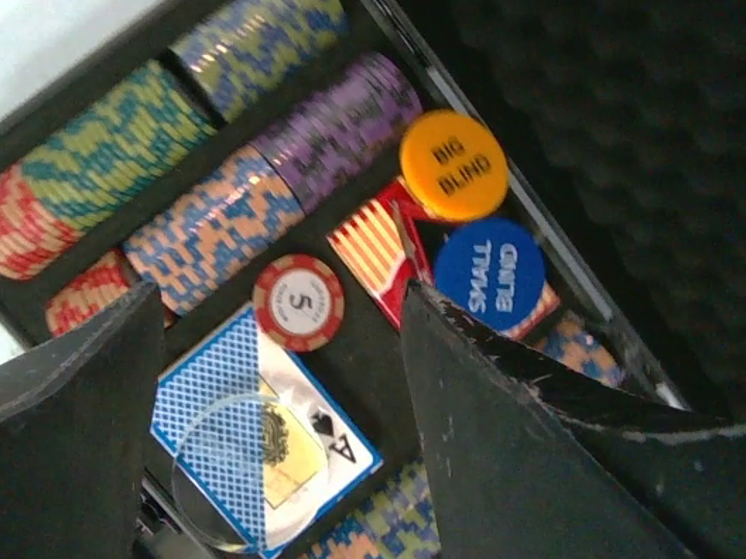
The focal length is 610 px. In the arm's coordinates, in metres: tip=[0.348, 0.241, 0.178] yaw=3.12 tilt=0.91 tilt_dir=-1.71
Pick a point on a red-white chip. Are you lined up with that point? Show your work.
Red-white chip: at (297, 290)
Where the gripper would land if lowered straight down: (245, 268)
Gap right in the image ≈ 0.021 m
Gap up in the image ≈ -0.009 m
Image right, in the arm's axes = (cos(yaw), sin(yaw)) = (cos(3.12), sin(3.12)) = (-1.000, 0.022)
Image up, in the arm's axes = (-sin(yaw), cos(yaw)) = (-0.022, -1.000)
Move = gap right × image right + gap up × image up = 0.021 × (-1.000, 0.022) + (-0.009) × (-0.022, -1.000) = (-0.021, 0.009) m
Goal = tip + move = (0.348, 0.241) + (-0.021, 0.009) = (0.327, 0.250) m
Length of the move = √((-0.021)² + 0.009²) = 0.023 m
Lined up (within 0.02 m)? 0.023 ≥ 0.02, so no
